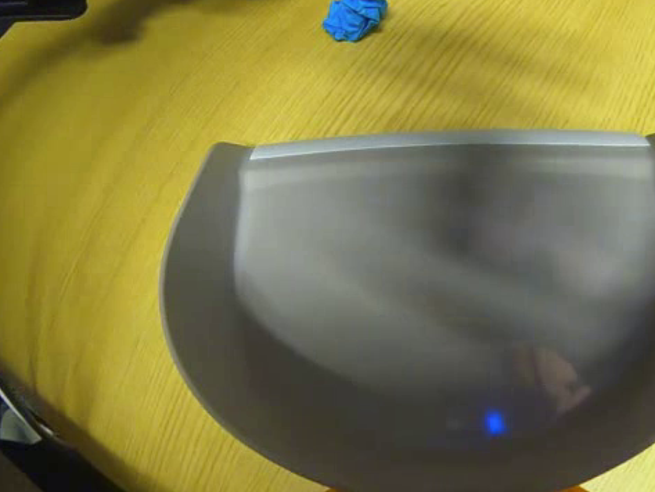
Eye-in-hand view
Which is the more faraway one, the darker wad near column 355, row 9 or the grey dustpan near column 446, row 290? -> darker wad
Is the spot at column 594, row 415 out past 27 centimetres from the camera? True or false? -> False
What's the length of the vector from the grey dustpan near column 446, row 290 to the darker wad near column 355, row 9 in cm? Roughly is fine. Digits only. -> 16
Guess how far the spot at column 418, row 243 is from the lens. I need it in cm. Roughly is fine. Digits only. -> 16
